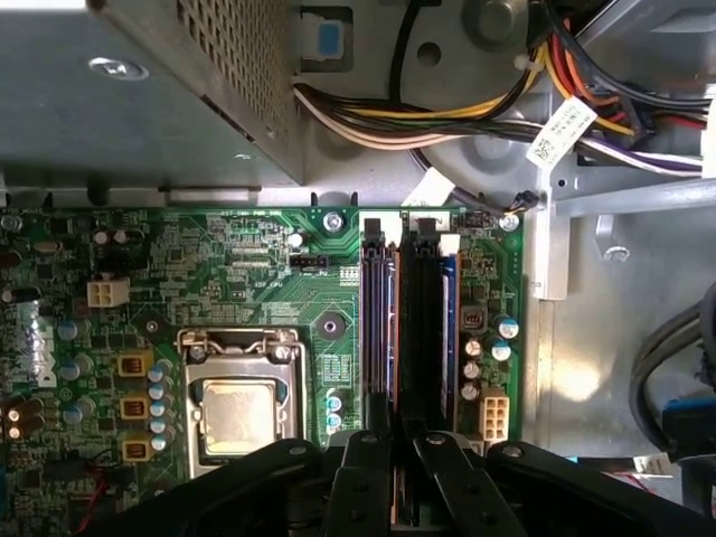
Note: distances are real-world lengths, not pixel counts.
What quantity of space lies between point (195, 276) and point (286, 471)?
11.1 centimetres

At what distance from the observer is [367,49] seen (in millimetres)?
184

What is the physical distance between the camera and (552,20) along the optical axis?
4.67 inches

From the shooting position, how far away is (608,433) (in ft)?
0.686

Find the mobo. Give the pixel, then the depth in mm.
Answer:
[281,291], 184 mm

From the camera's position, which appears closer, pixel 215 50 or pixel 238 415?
pixel 215 50

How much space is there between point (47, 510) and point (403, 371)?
170mm

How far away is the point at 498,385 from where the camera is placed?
18.5 cm

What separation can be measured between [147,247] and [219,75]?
129 millimetres

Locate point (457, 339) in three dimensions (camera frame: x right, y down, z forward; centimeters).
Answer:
(3.7, 2.5, 16.5)

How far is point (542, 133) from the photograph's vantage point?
154 millimetres

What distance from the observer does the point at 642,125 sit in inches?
6.31

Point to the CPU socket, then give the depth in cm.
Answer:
(237, 415), 18.4 cm

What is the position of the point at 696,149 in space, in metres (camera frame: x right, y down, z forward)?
(0.137, -0.050, 0.177)

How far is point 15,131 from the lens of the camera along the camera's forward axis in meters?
0.084

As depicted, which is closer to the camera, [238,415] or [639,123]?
[639,123]

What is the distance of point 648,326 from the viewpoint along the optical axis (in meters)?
0.204

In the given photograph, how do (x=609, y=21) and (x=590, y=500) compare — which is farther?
(x=609, y=21)

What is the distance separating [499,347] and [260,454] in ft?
0.367
